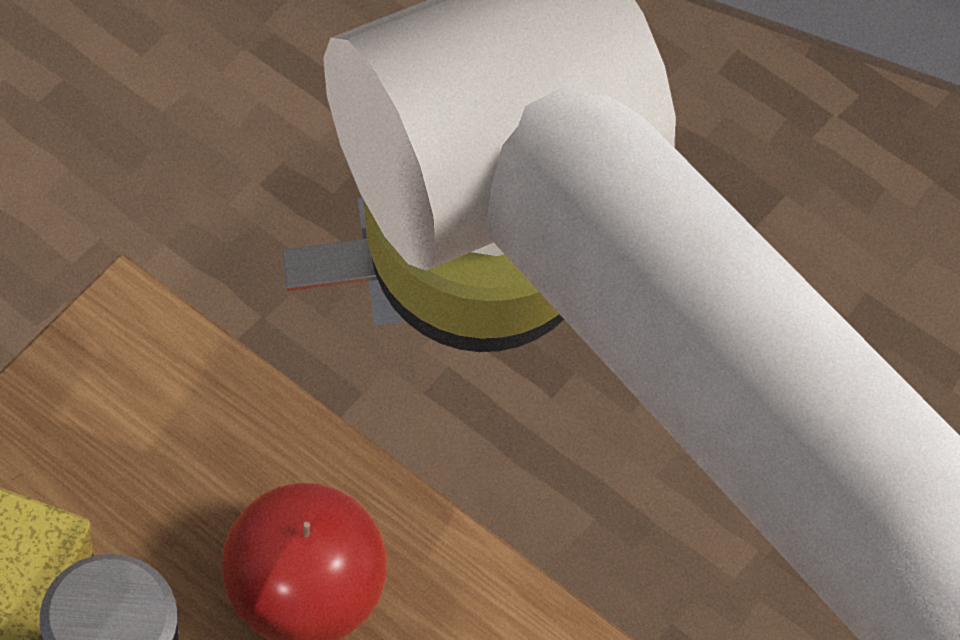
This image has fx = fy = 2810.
The distance between the lens and the spot at pixel (627, 483) is 85.0 in.
The spot at pixel (5, 616) appears at a camera distance of 46.6 in.
The distance from the camera to the spot at pixel (575, 418) is 85.9 in.
Of the spot at pixel (130, 593) and the spot at pixel (883, 416), the one farther from the camera is the spot at pixel (130, 593).
The depth of the spot at pixel (62, 559) is 47.1 in.
Going straight from the spot at pixel (883, 416) to the spot at pixel (5, 616) covers 25.5 in.
